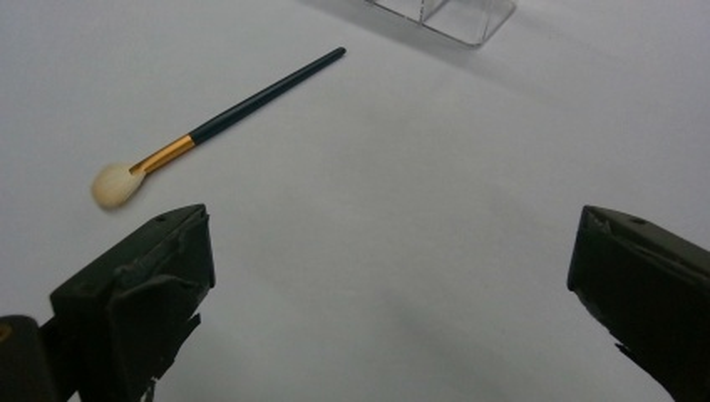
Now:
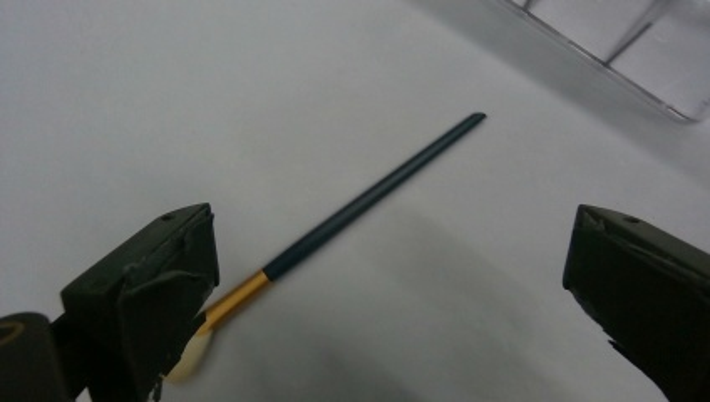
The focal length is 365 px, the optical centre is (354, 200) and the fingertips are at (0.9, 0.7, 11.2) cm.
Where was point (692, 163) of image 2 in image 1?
[477, 67]
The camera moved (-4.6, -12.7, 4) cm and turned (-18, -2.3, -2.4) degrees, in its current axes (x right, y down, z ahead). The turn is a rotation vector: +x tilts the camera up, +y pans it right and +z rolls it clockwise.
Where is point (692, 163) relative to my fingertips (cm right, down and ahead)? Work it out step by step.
Match in image 1: (477, 67)
Lens distortion: small
Corrected for the turn = (477, 67) rotated by (18, 2.3, 2.4) degrees = (529, -82)
Disparity in y = -82 - 163 = -245 px
Pixels from centre = -82 - 200 = -282 px
Depth = (focal length × move down - pixels from centre × move ahead) / disparity = (365 × (-12.7) - (-282) × 4) / (-245) = (-4635.5 - (-1128)) / (-245) = -3507.5 / (-245) = 14.3 cm
Right of the camera ≈ 13.4 cm
Down from the camera ≈ -1.5 cm
From the fingertips = (right, down, depth) - fingertips = (13.4, -1.5, 14.3) - (0.9, 0.7, 11.2) = (12.5, -2.2, 3.1) cm
Is that point where the fingertips would close? no
